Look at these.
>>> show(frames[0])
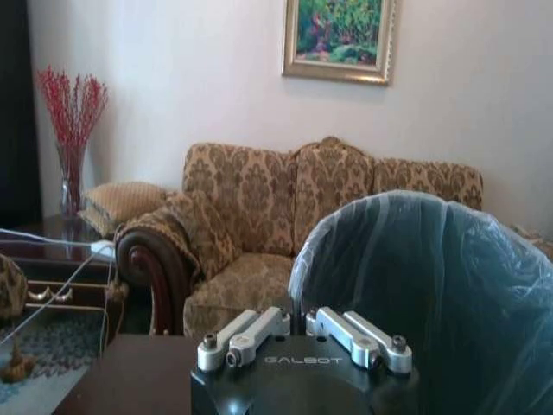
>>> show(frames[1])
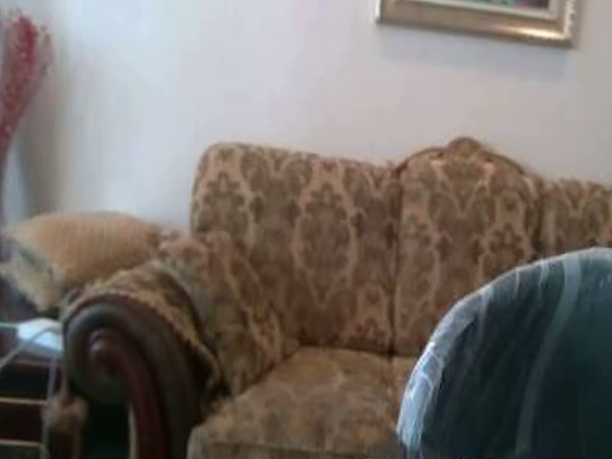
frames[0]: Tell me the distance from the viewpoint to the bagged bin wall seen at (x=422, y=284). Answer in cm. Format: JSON {"answer_cm": 27}
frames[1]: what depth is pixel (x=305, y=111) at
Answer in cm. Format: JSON {"answer_cm": 217}
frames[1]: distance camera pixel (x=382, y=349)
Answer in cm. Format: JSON {"answer_cm": 180}
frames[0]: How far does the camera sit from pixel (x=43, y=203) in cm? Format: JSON {"answer_cm": 214}
